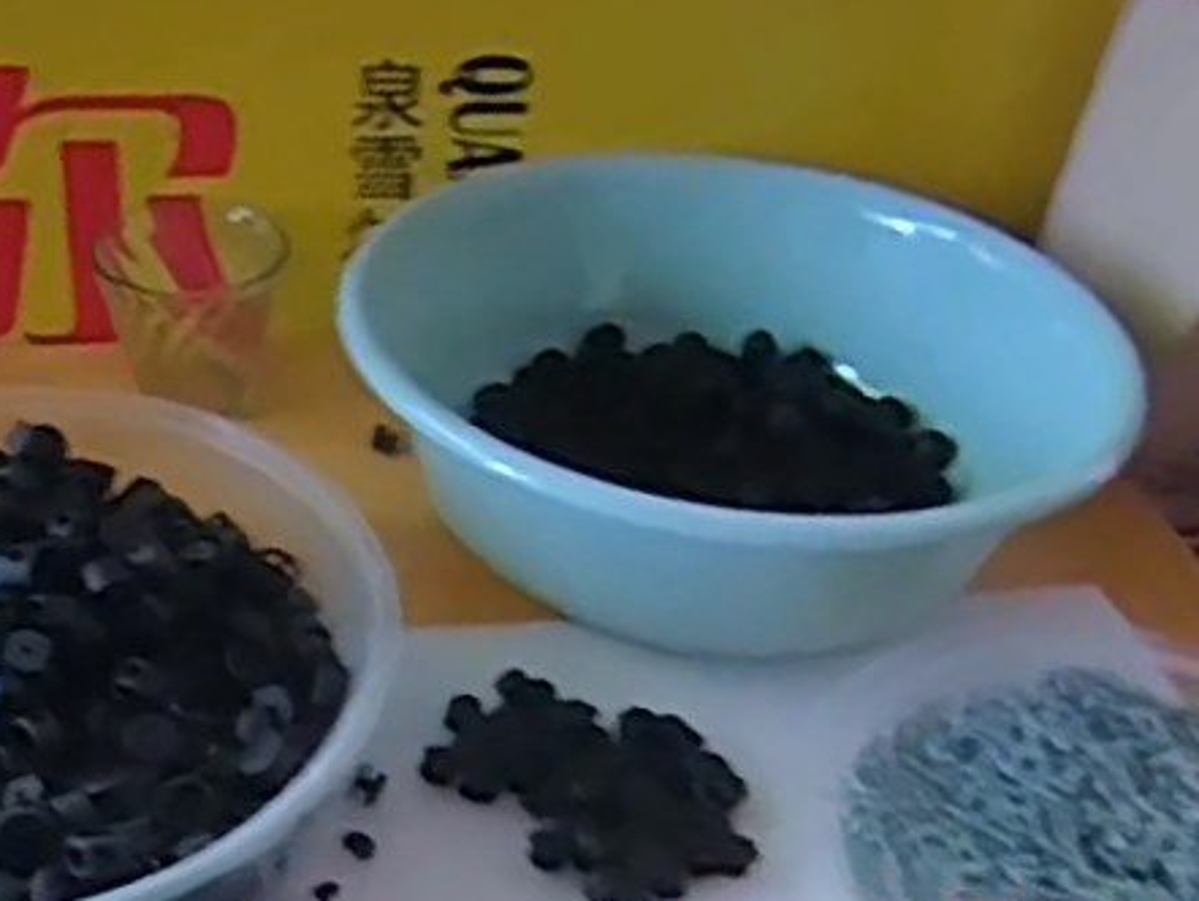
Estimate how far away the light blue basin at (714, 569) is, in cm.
66.5
